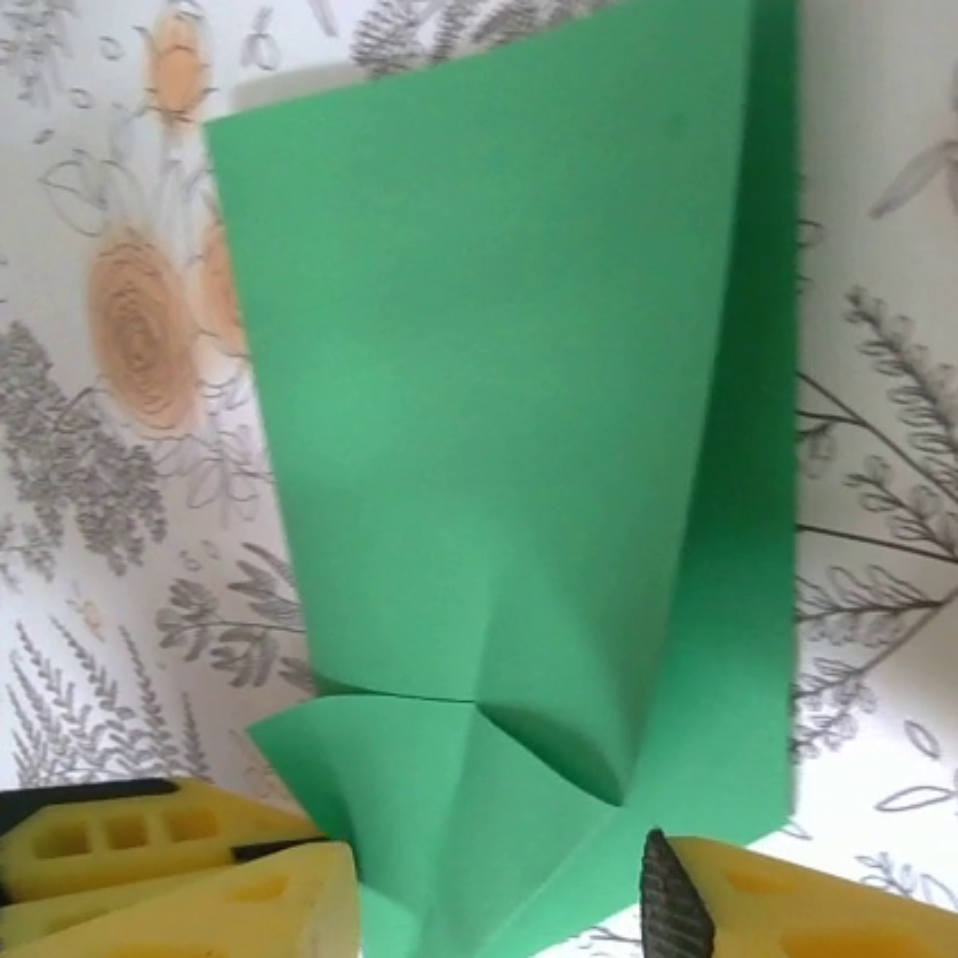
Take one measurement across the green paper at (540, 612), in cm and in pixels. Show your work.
True span ≈ 13.6 cm
Endpoints: (499, 51), (564, 937)
Apparent span = √((564 − 499)² + (937 − 51)²) = 888 px
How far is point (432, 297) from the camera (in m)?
0.129
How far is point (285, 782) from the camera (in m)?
0.182
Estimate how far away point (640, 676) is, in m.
0.123
